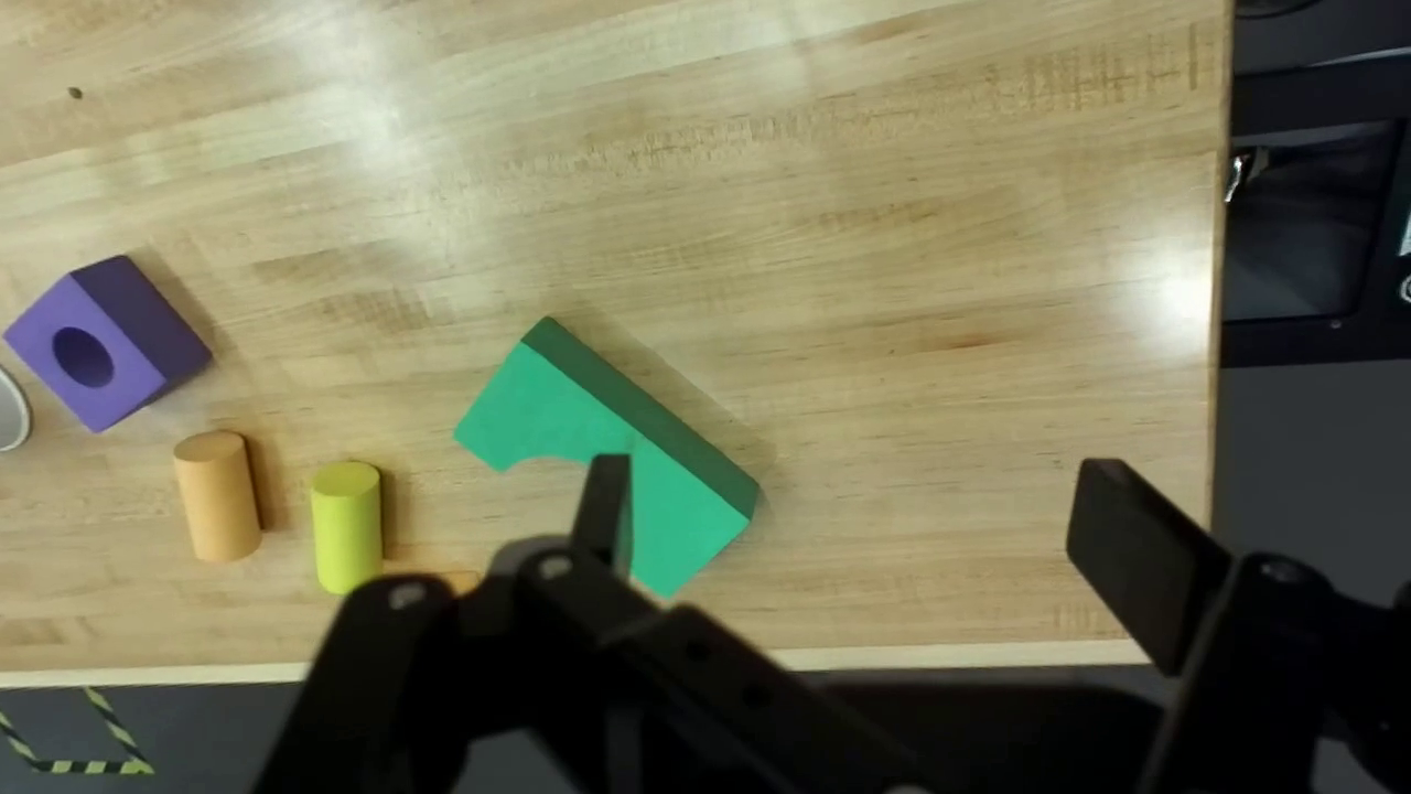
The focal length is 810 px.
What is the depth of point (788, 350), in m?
0.420
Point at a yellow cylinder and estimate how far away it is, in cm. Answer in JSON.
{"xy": [348, 530], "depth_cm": 48.7}
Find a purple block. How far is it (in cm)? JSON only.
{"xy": [105, 341], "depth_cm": 45.7}
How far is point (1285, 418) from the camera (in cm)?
95.2
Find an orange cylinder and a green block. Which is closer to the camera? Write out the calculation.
Orange cylinder: at (221, 502), depth ≈ 50.2 cm
Green block: at (596, 419), depth ≈ 41.6 cm
Depths: 41.6 < 50.2
Closer: green block
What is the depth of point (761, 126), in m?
0.374
